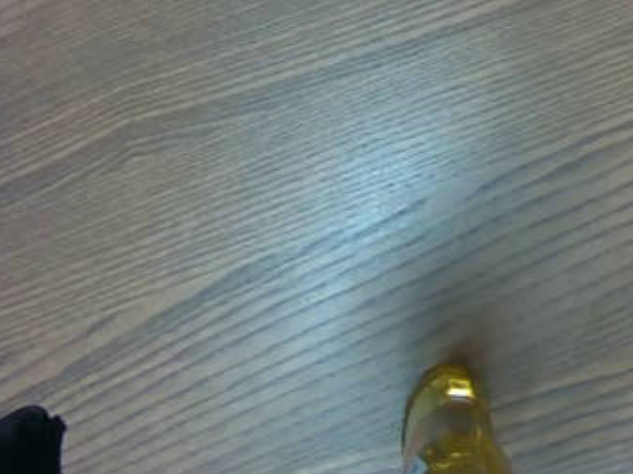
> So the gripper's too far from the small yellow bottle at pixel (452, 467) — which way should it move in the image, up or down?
down
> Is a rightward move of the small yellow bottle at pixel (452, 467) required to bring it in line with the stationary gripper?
no
